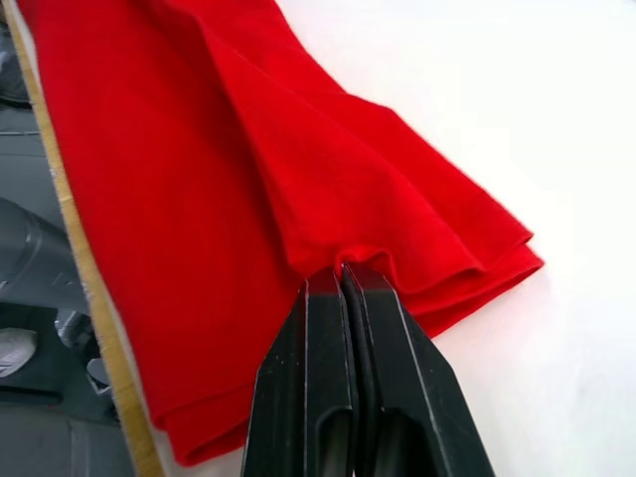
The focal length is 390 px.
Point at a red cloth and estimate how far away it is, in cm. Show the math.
Position in the image: (197, 198)
Edge pixels: (90, 238), (406, 125)
Span in the image = sqrt((406 - 90)^2 + (238 - 125)^2) = 336 px
Physical span: about 12.6 cm
Distance = focal length * physical span / span in the image = 390 * 12.6 / 336 = 14.6 cm
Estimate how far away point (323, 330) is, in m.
0.07
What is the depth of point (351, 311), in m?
0.07
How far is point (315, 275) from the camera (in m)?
0.09
